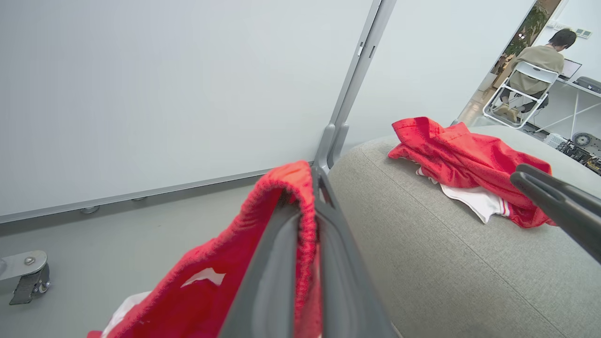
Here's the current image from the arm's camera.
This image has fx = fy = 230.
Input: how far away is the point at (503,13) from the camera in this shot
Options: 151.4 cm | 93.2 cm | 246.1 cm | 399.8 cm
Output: 93.2 cm
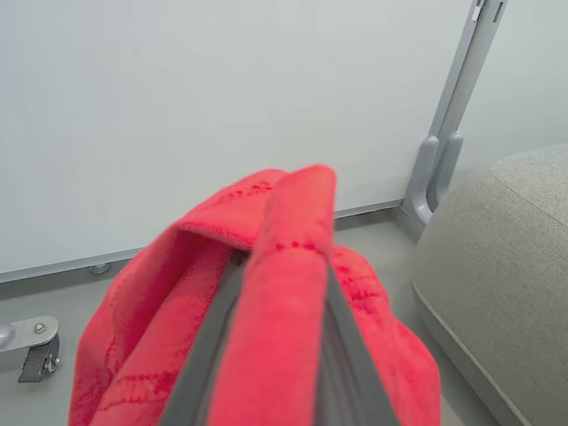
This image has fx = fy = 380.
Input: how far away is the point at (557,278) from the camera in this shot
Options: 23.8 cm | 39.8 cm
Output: 39.8 cm
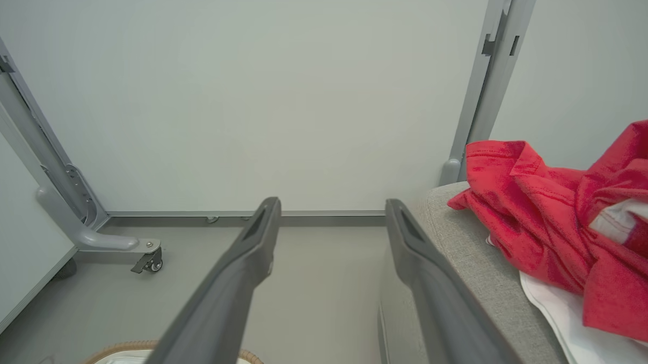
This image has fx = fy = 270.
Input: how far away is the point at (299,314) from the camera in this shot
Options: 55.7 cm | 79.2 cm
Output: 55.7 cm
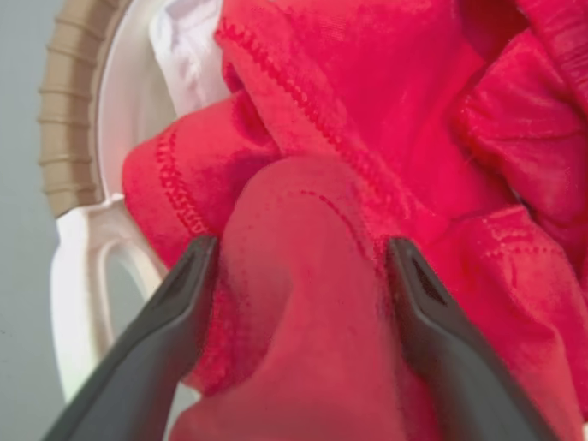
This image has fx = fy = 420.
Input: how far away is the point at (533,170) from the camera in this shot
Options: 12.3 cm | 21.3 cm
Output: 12.3 cm
